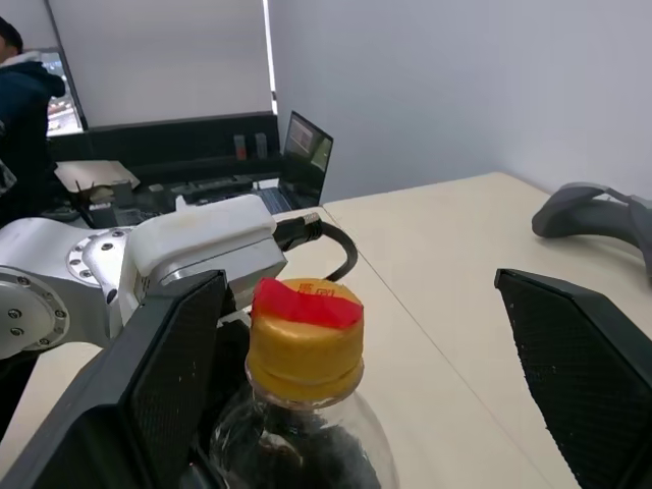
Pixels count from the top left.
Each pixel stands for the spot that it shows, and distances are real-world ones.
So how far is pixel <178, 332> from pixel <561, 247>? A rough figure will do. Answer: 605 mm or so.
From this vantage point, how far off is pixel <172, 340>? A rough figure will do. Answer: It's about 69 mm away.
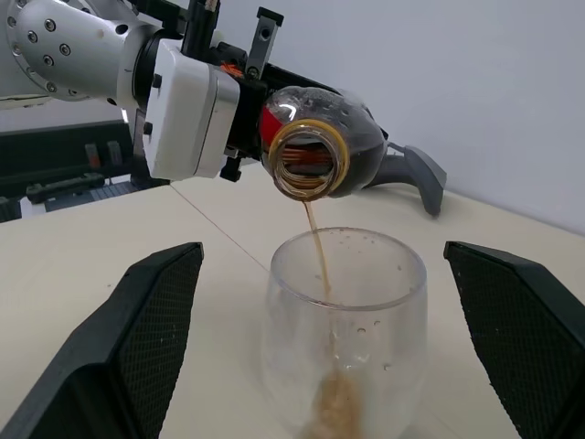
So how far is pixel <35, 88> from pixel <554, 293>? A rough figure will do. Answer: 256 mm or so.
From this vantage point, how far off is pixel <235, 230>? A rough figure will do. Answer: It's about 561 mm away.
